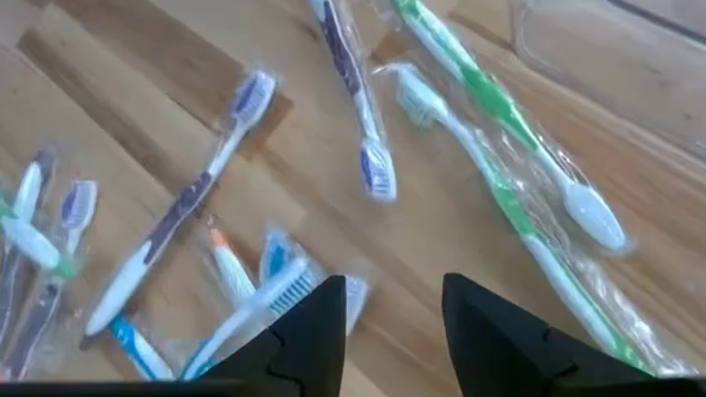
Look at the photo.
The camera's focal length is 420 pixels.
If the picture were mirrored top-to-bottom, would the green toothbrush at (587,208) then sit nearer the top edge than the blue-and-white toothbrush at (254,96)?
yes
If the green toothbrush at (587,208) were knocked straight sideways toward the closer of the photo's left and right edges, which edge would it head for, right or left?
right
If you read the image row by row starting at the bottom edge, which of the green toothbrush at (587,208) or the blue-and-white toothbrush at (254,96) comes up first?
the green toothbrush
